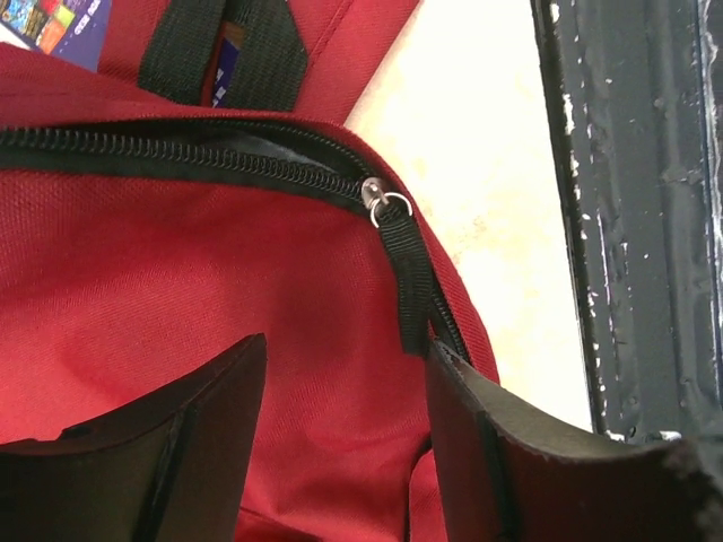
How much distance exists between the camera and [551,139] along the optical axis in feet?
0.676

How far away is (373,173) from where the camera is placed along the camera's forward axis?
156 millimetres

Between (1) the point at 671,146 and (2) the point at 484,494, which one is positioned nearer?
(2) the point at 484,494

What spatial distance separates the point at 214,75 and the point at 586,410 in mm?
240

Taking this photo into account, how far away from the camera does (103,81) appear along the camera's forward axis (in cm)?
15.3

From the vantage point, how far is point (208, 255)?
16.5cm

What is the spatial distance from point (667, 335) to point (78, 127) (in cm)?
26.5

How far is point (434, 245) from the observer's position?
0.168 meters

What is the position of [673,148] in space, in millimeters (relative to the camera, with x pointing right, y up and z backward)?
(143, 59, -204)

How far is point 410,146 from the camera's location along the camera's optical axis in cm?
20.7

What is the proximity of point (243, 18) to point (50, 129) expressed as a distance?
0.083 m

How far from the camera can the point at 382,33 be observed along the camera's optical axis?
183mm

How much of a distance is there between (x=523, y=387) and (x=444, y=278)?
103 mm

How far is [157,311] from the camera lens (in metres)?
0.167

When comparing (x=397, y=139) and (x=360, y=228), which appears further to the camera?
(x=397, y=139)

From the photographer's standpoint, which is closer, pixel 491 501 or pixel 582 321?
pixel 491 501

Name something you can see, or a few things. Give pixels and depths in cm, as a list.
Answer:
- dark table rail [634, 227]: 21.2 cm

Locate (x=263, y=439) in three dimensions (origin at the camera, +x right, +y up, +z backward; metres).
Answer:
(-0.045, -0.071, -0.189)
